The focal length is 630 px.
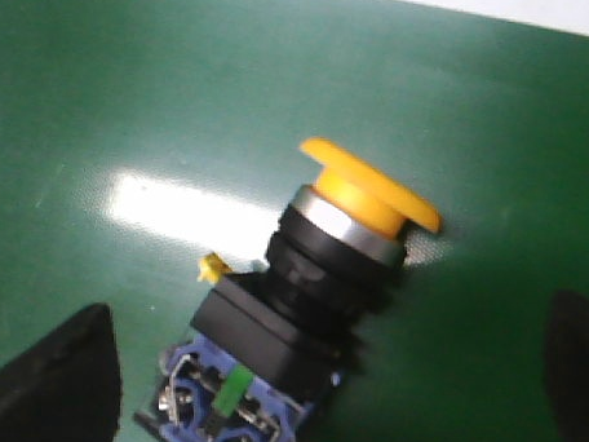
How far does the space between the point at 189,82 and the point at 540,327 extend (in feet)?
0.392

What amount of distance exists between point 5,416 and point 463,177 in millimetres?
124

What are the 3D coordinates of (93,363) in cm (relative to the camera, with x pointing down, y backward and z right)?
(2.3, -10.6, -3.2)

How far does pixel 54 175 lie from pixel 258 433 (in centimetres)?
10.1

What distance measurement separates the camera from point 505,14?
17.5 centimetres

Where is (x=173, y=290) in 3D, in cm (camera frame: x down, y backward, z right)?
(1.9, -18.3, -3.4)

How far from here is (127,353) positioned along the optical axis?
0.184 m

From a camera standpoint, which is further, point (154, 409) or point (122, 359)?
point (122, 359)

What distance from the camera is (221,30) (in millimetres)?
189

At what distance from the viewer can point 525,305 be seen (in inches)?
6.44

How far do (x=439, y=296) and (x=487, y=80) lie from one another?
60 millimetres

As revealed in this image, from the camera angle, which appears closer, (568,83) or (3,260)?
(568,83)

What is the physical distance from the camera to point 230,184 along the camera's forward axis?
183mm

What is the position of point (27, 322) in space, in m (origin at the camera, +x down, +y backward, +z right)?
(0.029, -0.190, -0.076)

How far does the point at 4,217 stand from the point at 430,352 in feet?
0.426

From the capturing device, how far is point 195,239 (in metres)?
0.184

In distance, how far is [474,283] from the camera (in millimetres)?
167

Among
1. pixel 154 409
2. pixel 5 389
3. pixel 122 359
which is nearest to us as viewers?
pixel 5 389

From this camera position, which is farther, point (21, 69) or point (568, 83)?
point (21, 69)

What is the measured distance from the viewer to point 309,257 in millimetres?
149

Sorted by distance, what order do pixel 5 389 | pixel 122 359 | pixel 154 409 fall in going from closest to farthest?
pixel 5 389
pixel 154 409
pixel 122 359

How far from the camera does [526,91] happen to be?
0.553ft
